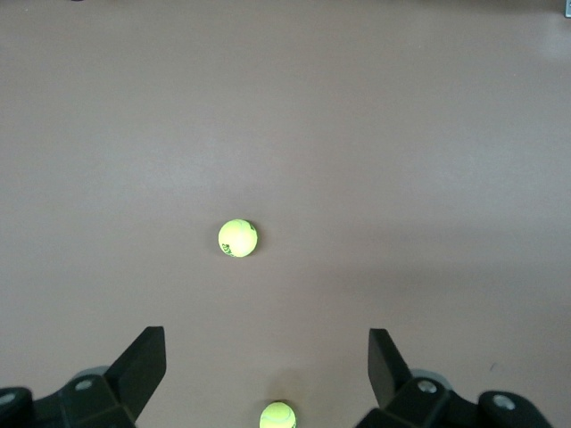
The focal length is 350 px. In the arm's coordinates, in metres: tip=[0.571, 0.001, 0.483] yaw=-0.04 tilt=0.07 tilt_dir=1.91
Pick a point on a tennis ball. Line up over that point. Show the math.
Tennis ball: pixel (238, 235)
Where the gripper would land: (290, 244)
Offset right in the image ≈ -0.086 m
Offset up in the image ≈ 0.024 m
Image right, in the arm's axes = (cos(yaw), sin(yaw)) = (cos(-0.04), sin(-0.04)) = (0.999, -0.040)
Image up, in the arm's axes = (-sin(yaw), cos(yaw)) = (0.040, 0.999)
Move = offset right × image right + offset up × image up = -0.086 × (0.999, -0.040) + 0.024 × (0.040, 0.999) = (-0.085, 0.027) m
Target = tip + move = (0.571, 0.001) + (-0.085, 0.027) = (0.486, 0.028) m
Length of the move = √((-0.085)² + 0.027²) = 0.089 m
Lined up to begin with (within 0.02 m)? 0.089 ≥ 0.02, so no
